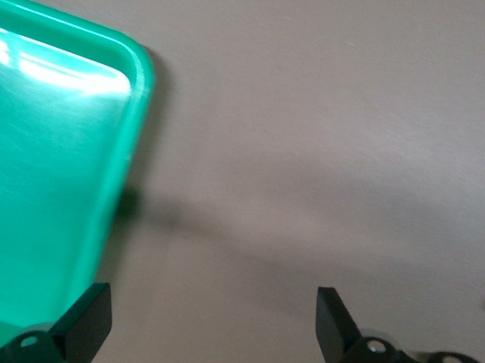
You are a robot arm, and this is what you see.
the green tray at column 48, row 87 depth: 0.24 m
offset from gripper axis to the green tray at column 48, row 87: Left: 0.12 m, up: 0.12 m
